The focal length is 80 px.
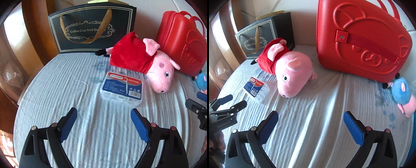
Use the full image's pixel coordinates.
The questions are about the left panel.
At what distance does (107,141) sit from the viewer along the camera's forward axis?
12.2 centimetres

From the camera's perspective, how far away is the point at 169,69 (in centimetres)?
13.7

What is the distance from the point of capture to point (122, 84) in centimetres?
15.1

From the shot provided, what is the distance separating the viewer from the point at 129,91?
14.4 centimetres

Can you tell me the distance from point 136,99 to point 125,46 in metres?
0.119

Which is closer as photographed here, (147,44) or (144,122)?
(144,122)

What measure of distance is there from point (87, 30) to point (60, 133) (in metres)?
0.255

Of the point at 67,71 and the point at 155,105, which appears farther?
the point at 67,71

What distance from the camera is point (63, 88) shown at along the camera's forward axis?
0.608 ft

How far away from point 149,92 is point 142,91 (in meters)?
0.054

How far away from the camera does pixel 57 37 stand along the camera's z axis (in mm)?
210

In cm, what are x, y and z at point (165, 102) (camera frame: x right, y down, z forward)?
(16.3, 3.9, 16.0)

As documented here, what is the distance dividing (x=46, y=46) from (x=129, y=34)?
0.373 m

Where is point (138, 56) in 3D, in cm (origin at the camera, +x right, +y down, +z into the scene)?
(8.0, -6.9, 15.8)

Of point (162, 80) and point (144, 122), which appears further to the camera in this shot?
point (162, 80)

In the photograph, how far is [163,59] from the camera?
13.9 cm

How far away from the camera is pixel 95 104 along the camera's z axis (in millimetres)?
164
